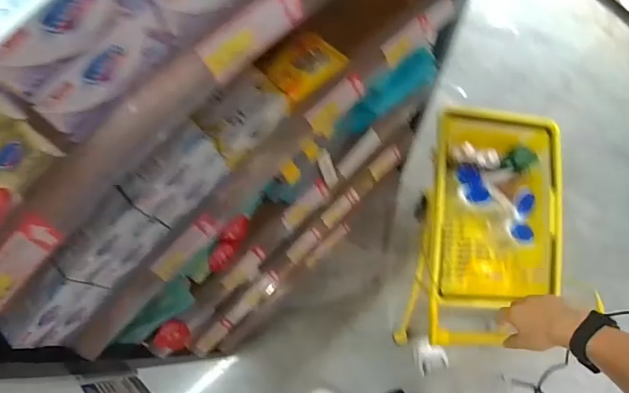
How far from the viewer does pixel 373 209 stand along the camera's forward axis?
1460mm

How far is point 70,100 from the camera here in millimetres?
275

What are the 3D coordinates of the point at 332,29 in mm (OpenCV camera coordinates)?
(22, -218, 605)

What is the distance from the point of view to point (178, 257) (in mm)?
566

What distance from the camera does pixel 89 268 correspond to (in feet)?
1.44

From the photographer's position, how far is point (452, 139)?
1.05 metres

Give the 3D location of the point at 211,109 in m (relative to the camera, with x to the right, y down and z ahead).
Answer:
(-0.115, -0.098, 0.529)

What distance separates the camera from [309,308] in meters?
1.39

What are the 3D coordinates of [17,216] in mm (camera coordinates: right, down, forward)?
(-213, 12, 300)

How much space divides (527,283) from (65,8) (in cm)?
108.9

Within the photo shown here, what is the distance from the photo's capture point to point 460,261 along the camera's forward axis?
3.762ft

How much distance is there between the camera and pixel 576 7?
1673 mm

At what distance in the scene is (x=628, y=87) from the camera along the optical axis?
1.56 metres
